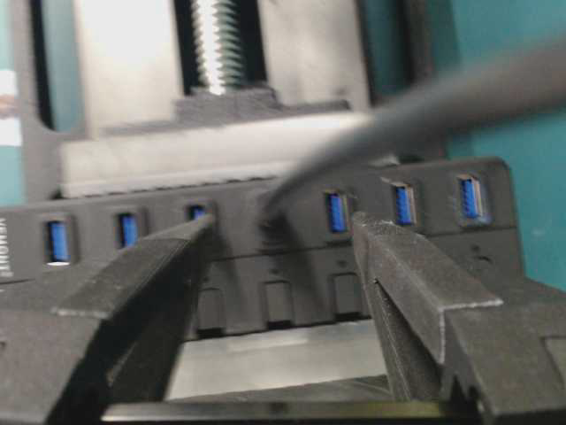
<question>Who's closer to the camera, point [359, 74] or the fixed hub near [266, 257]?</question>
<answer>The fixed hub near [266, 257]</answer>
<question>Is it the case that point [398, 335] is closer to the camera than point [97, 54]? Write 1 for yes and 0 for no.</question>
<answer>1</answer>
<question>Work out which of point [71, 283] and point [95, 65] is closer to the camera.</question>
<answer>Point [71, 283]</answer>
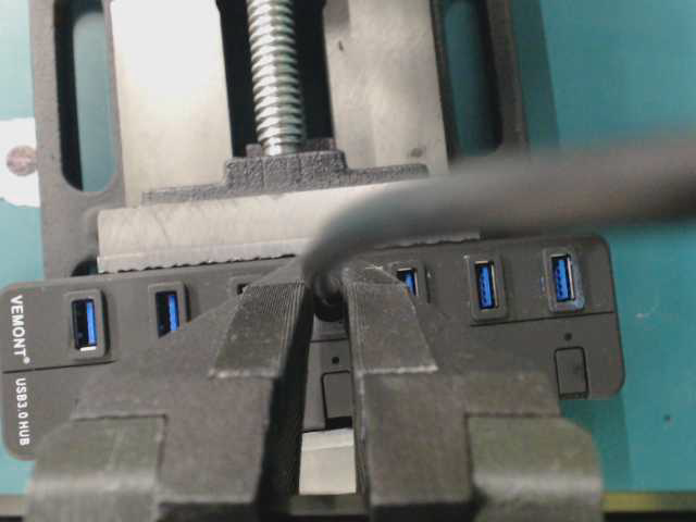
<question>Who's closer to the camera, the fixed hub near [522, 336] or point [641, 73]?</question>
<answer>The fixed hub near [522, 336]</answer>
<question>Is it the case that point [682, 272] is closer to the camera than point [195, 222]? Write 1 for yes and 0 for no.</question>
<answer>0</answer>
<question>Work out which of point [33, 389] and point [420, 71] is closer to the camera.</question>
<answer>Point [33, 389]</answer>
